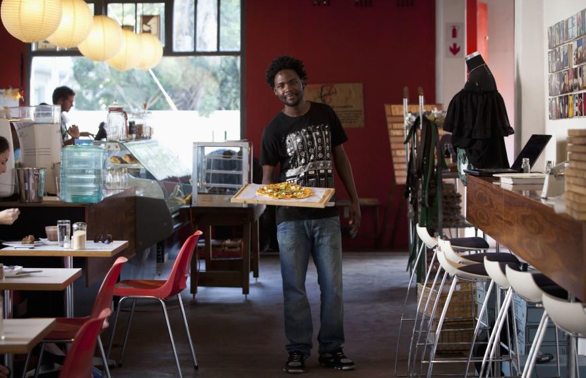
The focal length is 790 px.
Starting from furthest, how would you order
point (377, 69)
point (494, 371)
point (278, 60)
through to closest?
point (377, 69), point (278, 60), point (494, 371)

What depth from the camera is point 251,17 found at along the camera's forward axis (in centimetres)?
1072

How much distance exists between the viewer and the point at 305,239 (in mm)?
4920

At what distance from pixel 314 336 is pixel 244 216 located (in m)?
1.67

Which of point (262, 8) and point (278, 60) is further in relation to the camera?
point (262, 8)

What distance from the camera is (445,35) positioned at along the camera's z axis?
10218 millimetres

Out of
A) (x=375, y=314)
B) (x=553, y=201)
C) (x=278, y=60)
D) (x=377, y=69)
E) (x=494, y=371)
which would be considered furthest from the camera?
(x=377, y=69)

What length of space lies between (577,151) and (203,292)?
548cm

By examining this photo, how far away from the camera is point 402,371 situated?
502cm

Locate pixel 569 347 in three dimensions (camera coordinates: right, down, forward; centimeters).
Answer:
(107, 62, 306)

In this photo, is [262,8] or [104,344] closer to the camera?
[104,344]

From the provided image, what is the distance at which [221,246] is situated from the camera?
8478 millimetres

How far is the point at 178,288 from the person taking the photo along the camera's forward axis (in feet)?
16.4

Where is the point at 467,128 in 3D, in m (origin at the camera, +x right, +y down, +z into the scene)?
(1.27, -0.44, 5.75)

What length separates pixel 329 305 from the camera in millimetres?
4933

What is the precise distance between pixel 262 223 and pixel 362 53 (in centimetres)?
270

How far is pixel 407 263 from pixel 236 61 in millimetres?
3672

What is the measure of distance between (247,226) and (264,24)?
430 centimetres

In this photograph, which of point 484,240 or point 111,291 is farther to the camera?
point 484,240

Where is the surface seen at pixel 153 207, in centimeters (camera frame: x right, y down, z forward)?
(-122, 16, 691)

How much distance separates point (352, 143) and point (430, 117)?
312 centimetres

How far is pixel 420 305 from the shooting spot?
552 centimetres

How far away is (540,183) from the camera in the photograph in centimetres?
421
